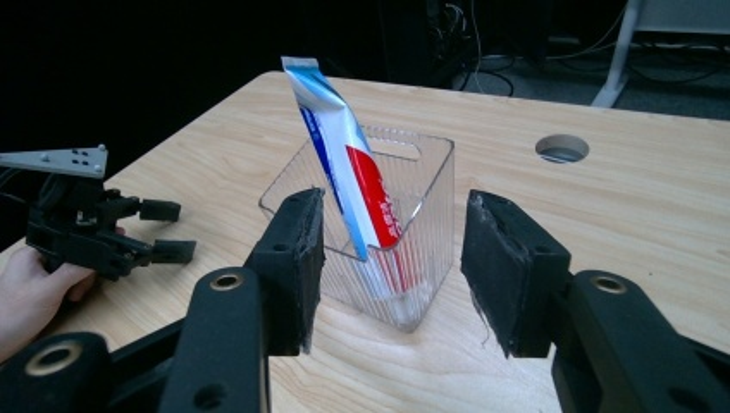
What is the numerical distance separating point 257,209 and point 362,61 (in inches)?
55.38

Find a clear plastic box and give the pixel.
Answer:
(429,245)

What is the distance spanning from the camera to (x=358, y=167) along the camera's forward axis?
25.1 cm

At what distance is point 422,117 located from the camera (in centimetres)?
47.9

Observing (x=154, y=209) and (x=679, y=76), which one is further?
(x=679, y=76)

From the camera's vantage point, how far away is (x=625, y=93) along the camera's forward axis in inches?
57.33

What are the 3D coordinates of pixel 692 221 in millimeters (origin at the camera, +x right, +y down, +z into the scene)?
(257, 11, 289)

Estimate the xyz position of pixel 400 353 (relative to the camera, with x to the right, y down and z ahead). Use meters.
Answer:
(0.026, 0.104, 0.267)

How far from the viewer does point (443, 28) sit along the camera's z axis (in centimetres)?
168.2

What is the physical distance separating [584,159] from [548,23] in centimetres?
127.0

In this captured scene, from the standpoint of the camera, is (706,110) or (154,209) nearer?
(154,209)

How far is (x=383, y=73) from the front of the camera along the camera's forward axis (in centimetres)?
176.3

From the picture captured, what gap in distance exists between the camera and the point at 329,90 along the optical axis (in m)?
0.252

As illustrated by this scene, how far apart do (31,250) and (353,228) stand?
0.304 meters

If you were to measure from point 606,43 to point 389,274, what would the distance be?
6.191ft

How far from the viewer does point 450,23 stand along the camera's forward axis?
5.547ft

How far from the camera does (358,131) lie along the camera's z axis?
25.3 cm

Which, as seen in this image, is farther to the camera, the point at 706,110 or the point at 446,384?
the point at 706,110
